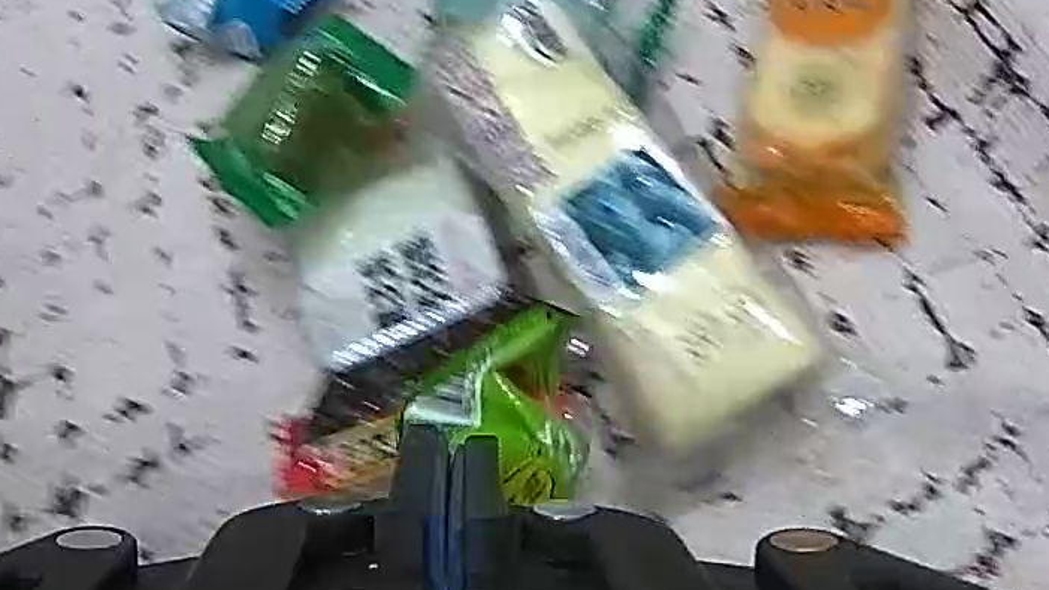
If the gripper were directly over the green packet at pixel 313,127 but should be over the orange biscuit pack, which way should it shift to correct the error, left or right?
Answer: right
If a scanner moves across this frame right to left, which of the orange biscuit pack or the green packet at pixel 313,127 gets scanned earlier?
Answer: the orange biscuit pack
